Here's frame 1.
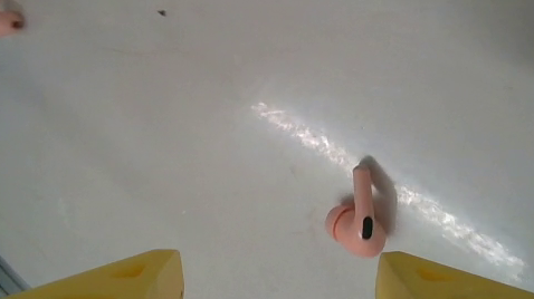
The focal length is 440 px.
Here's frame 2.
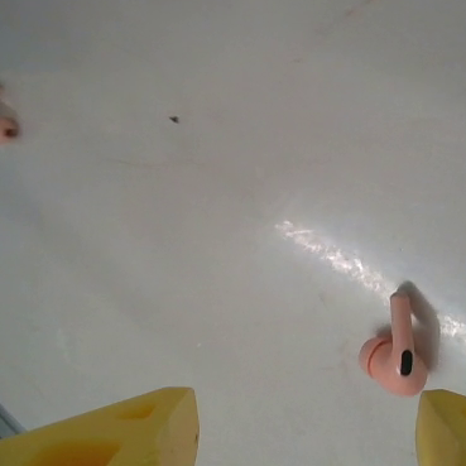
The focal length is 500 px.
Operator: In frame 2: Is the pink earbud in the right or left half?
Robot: right
